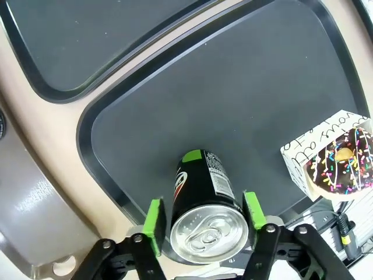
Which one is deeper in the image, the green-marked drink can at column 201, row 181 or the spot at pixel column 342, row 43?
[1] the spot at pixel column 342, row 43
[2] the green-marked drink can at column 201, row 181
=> [1]
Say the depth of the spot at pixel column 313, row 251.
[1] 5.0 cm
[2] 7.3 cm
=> [2]
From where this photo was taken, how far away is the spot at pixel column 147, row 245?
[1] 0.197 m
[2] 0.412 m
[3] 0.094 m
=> [3]
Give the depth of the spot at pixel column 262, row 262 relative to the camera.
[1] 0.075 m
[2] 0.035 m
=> [1]
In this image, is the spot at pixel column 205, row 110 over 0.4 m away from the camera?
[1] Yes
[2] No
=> [2]
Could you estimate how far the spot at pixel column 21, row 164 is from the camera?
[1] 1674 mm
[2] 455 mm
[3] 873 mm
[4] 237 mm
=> [4]
